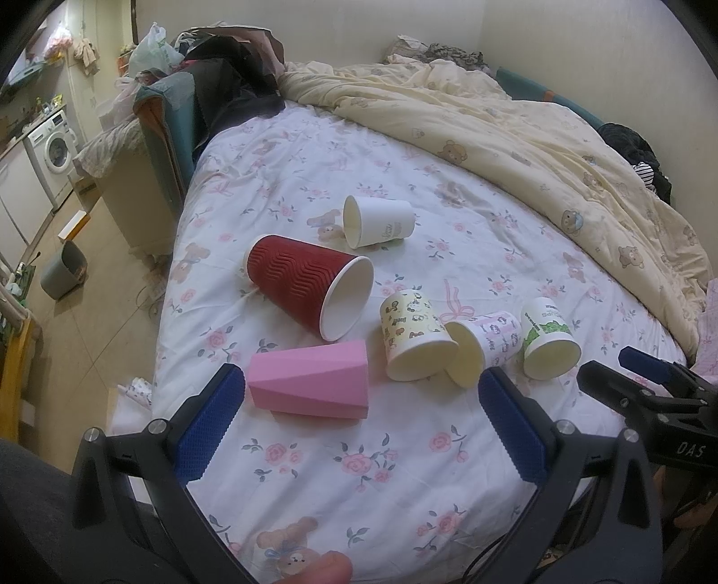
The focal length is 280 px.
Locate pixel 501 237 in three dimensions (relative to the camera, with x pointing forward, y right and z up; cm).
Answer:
(41.3, 23.4, 8.5)

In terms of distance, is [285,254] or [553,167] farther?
[553,167]

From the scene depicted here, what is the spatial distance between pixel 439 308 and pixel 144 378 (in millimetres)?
895

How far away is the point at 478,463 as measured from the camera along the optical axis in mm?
203

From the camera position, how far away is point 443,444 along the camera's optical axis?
8.59 inches

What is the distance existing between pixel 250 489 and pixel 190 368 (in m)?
0.126

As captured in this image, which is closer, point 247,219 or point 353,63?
point 247,219

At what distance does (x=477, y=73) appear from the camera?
37.64 inches

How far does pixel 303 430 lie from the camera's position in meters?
0.215

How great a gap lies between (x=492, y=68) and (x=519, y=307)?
1.638 m

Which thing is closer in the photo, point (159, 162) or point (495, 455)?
point (495, 455)

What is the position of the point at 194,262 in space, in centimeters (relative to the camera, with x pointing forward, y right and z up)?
(29.9, -20.7, 3.3)

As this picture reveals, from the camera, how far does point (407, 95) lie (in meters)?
0.662

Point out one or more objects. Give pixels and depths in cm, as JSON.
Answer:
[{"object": "faceted pink plastic cup", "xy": [312, 380], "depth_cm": 19.7}, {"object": "soft floral bedsheet", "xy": [359, 484], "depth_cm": 18.7}]

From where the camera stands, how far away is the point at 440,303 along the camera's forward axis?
1.063 feet

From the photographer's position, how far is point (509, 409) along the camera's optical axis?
80 millimetres

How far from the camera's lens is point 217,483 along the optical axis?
16.0cm

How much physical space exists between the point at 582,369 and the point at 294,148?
1.890 feet
